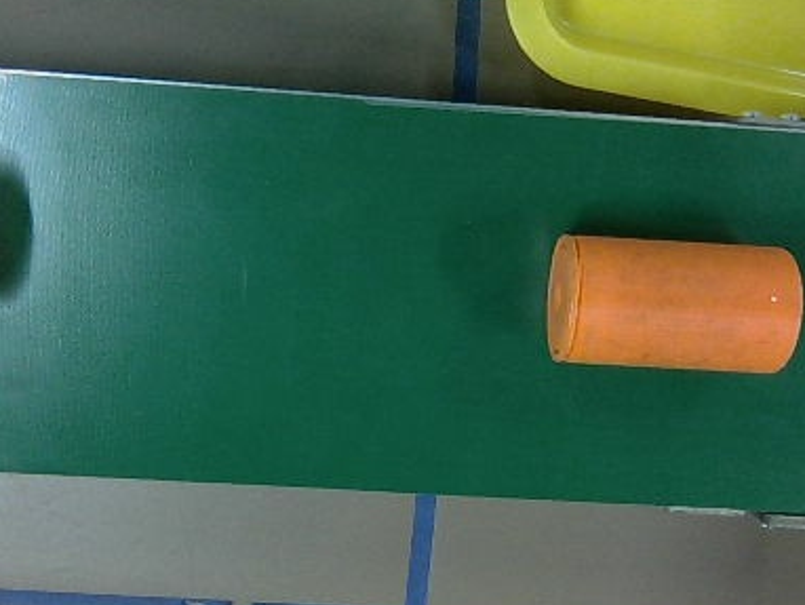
Length of the plain orange cylinder at (675,304)? Reply in plain English. About 8.7 cm.
How wide is the plain orange cylinder at (675,304) from the gripper's point of view? Reply in plain English. 4.4 cm, roughly.
If I'm looking through this camera, how far away is the plain orange cylinder at (675,304)? Reply in plain English. The camera is 33.8 cm from the plain orange cylinder at (675,304).
